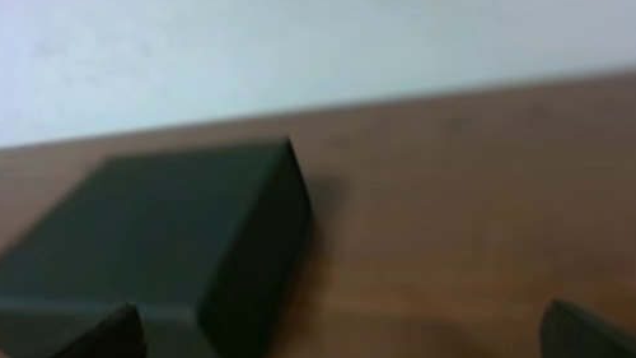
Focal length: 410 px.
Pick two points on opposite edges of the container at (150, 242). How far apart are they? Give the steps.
Real size ≈ 21.8 cm
Opposite edges: (20, 237), (297, 267)
Size in pixels = √((297 - 20)² + (267 - 237)²) = 279 px
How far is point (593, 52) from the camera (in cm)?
49.9
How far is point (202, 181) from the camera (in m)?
0.326
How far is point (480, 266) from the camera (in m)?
0.295
